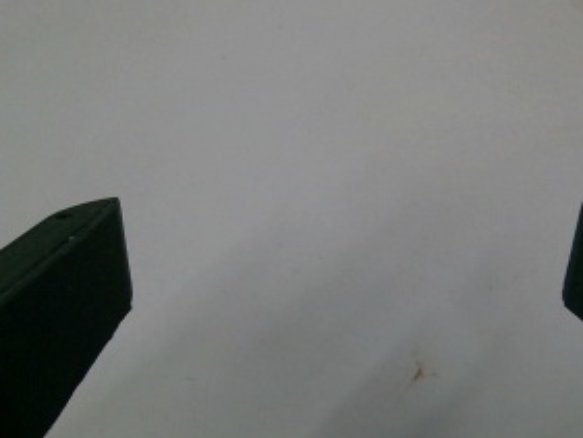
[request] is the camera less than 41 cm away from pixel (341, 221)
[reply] Yes
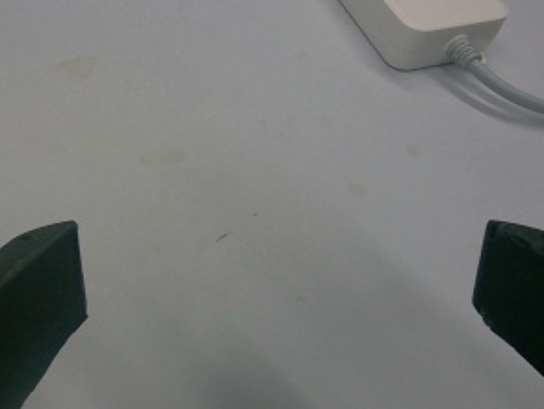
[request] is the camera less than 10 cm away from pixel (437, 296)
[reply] No
